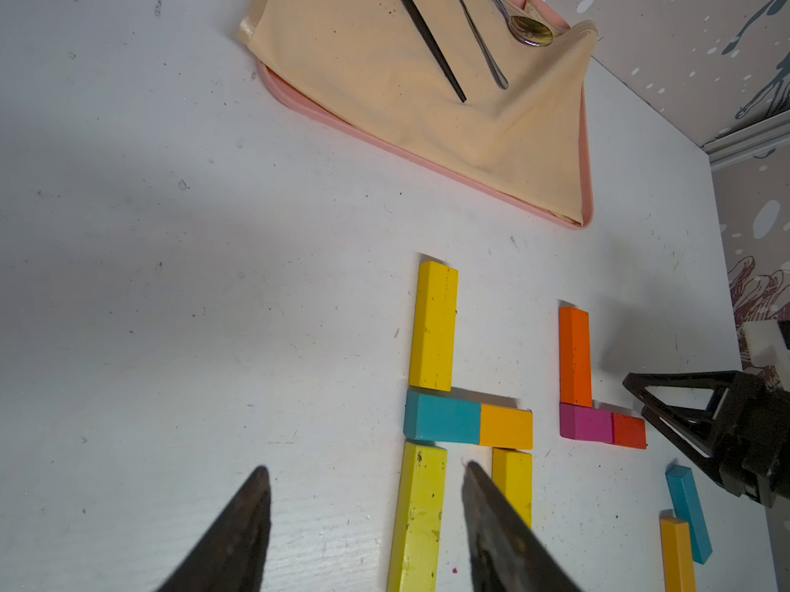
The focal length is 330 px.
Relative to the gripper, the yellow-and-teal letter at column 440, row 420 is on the right.
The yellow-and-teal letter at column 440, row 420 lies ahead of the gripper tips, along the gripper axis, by 11.1 cm.
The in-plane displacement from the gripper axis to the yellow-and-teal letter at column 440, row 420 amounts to 5.5 cm to the right and 9.8 cm down.
